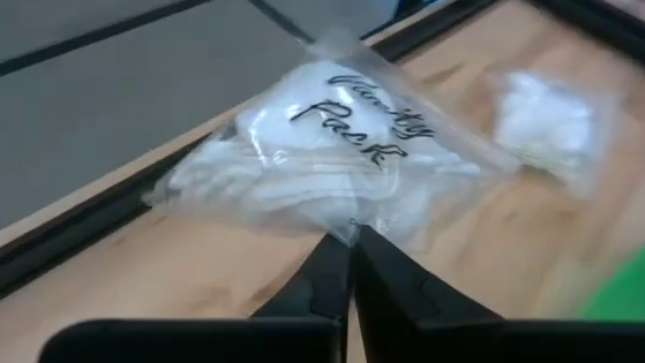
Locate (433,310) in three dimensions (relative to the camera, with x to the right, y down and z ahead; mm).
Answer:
(18, 21, 61)

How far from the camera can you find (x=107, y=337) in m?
0.034

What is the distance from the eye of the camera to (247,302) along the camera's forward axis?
9.41 inches

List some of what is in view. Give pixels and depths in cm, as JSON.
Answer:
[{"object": "white vanity pack", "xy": [324, 156], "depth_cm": 11.6}]

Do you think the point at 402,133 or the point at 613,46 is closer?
the point at 402,133

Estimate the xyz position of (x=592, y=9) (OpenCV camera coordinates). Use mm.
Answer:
(361, -230, 493)

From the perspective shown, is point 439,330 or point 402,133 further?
point 402,133

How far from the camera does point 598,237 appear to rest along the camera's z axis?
30.3 cm

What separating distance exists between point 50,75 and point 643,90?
181.8cm

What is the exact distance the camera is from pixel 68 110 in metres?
1.383

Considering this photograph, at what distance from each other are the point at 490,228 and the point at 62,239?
11.82 inches

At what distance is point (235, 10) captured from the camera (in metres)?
1.846

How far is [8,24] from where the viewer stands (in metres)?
1.588

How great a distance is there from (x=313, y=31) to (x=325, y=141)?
1867 millimetres

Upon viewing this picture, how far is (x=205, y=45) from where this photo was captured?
5.500 feet

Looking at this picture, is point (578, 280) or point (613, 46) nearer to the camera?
point (578, 280)

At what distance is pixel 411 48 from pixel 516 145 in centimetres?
15.8

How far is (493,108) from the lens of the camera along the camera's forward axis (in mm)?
374
